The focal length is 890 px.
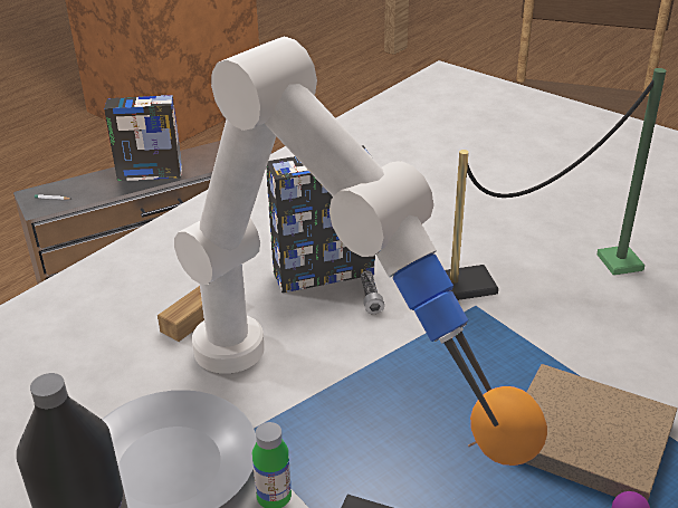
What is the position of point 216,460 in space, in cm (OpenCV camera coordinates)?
(-15.6, 26.2, 112.4)

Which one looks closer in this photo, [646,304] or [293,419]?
[293,419]

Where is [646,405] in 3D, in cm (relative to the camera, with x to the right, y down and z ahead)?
(40.0, 19.8, 116.1)

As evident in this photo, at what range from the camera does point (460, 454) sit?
1132 mm

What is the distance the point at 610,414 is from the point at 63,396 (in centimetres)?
69.7

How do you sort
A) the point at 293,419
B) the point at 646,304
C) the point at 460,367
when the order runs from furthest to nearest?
1. the point at 646,304
2. the point at 293,419
3. the point at 460,367

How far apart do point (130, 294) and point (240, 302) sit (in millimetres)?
272

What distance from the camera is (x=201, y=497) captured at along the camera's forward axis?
107.3cm

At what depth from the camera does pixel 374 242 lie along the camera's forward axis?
0.941 m

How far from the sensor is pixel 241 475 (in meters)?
1.084

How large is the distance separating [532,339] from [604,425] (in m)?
0.208

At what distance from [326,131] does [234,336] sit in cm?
41.3

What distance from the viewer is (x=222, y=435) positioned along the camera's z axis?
1153 mm

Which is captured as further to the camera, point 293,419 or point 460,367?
point 293,419

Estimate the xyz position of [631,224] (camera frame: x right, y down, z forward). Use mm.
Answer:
(463, -46, 1412)

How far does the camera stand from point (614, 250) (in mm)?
1469

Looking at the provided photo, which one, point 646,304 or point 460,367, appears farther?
point 646,304

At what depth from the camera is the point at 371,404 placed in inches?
47.52

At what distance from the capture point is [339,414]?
1.192 meters

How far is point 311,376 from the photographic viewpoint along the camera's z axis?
4.113ft

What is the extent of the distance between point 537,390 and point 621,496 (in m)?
0.197

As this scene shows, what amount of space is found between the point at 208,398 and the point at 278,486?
0.643 feet

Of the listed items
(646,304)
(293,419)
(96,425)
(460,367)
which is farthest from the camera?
(646,304)
